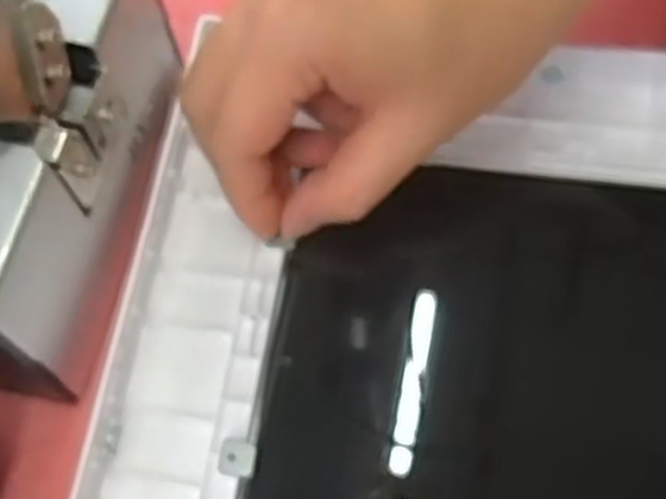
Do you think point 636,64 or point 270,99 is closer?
point 270,99

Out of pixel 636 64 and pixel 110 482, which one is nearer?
pixel 110 482

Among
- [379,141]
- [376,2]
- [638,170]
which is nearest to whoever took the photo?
[376,2]

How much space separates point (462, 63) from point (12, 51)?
0.121m

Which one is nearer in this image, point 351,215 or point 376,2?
point 376,2

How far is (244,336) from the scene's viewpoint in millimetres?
285

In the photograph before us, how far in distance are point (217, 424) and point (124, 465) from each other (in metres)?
0.030

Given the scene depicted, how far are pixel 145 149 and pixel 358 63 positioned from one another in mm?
86

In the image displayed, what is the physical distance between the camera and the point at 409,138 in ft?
0.863

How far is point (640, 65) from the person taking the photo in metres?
0.306

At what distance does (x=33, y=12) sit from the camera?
239 mm

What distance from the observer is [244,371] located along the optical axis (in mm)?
280

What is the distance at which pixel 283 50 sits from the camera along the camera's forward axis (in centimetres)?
24.0

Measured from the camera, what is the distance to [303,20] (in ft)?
0.780

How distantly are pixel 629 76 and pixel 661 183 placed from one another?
4.1 centimetres

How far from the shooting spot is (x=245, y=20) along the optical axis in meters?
0.249

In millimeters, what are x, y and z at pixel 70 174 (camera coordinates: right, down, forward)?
(-73, -21, 250)

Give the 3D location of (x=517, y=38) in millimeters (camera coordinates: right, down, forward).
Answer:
(51, -58, 249)

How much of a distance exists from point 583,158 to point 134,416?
0.553ft

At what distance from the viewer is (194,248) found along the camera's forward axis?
0.298 m

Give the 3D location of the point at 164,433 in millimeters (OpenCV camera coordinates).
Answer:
(-51, 56, 273)

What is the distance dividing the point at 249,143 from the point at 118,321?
0.071 meters

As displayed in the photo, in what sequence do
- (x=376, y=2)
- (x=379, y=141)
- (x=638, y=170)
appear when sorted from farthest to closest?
(x=638, y=170)
(x=379, y=141)
(x=376, y=2)
